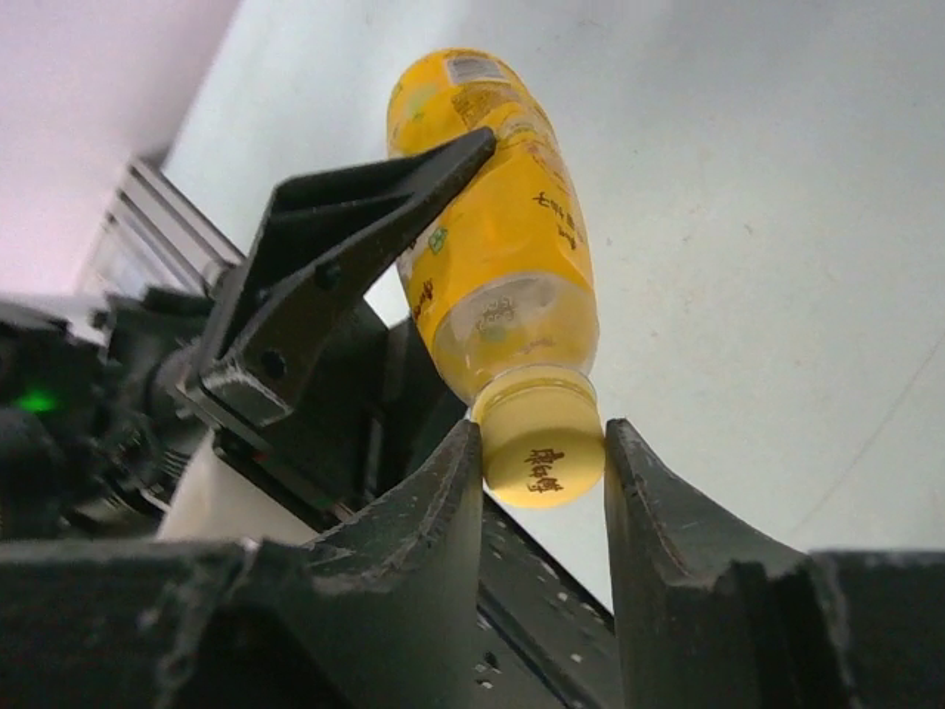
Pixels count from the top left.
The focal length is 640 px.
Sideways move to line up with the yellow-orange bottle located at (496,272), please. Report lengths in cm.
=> 1.3 centimetres left
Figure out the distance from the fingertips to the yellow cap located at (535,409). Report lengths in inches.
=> 0.6 inches
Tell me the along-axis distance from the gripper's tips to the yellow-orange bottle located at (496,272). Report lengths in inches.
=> 1.9 inches
